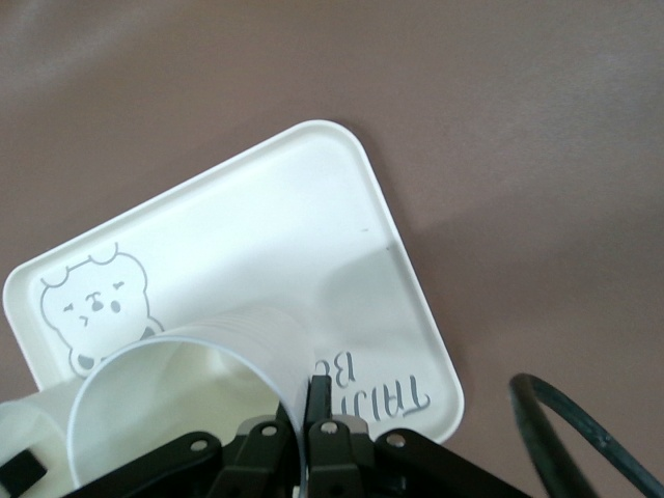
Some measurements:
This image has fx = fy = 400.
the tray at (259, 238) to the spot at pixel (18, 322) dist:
21 cm
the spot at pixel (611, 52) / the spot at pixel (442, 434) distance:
25 cm
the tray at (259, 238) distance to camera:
27 cm
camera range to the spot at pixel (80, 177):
30 cm
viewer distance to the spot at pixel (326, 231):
26 cm
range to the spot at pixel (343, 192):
26 cm
